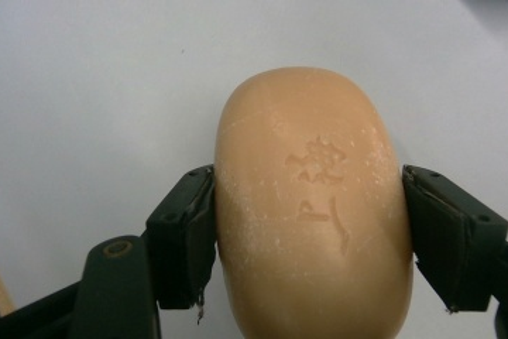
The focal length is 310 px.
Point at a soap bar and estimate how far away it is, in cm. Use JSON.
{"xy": [312, 229], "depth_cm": 7.3}
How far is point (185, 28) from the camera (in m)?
0.180
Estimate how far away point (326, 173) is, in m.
0.079
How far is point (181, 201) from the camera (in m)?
0.077
